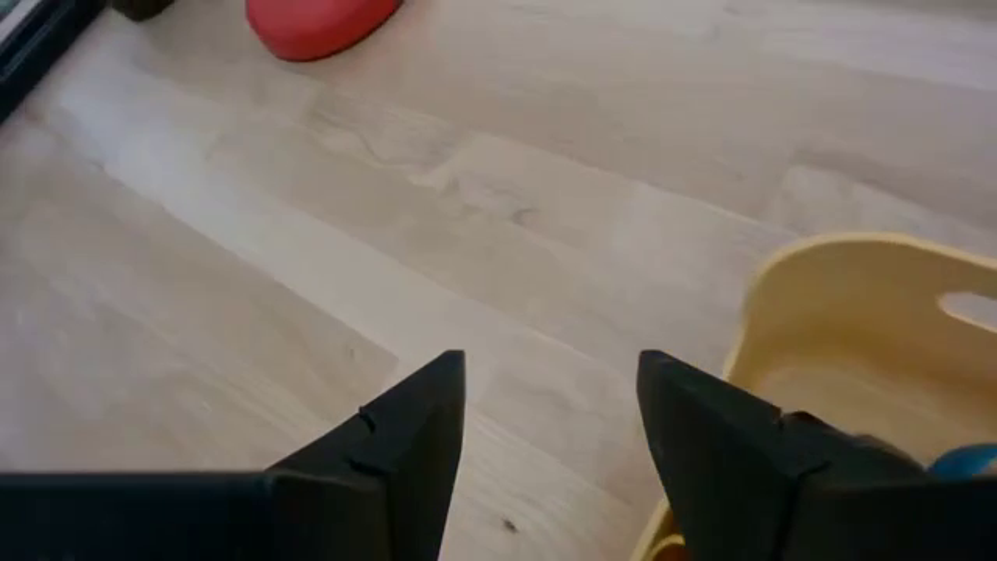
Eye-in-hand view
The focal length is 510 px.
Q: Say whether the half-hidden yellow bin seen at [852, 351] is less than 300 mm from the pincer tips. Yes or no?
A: Yes
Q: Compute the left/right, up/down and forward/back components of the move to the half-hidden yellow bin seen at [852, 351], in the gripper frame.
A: Right: 120 mm; down: 33 mm; forward: 69 mm
